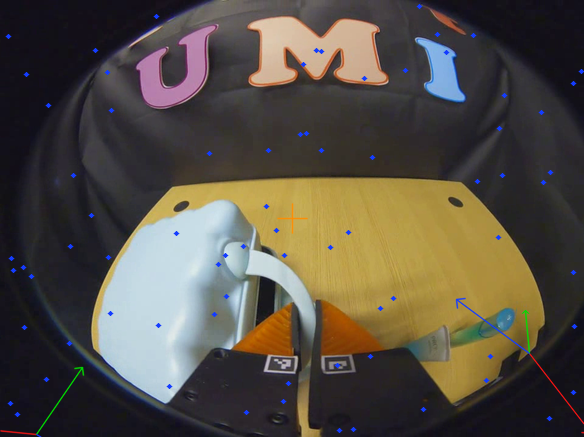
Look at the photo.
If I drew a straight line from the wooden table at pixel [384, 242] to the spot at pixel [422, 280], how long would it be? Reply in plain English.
129 millimeters or so.
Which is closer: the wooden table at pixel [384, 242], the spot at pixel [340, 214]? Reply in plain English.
Should be the wooden table at pixel [384, 242].
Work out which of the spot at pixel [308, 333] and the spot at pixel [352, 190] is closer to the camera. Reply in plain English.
Looks like the spot at pixel [308, 333].
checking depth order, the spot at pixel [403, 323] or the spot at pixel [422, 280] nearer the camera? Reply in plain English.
Should be the spot at pixel [403, 323].
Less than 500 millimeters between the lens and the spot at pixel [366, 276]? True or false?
true
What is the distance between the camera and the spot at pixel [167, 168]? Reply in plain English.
That's 611 millimeters.
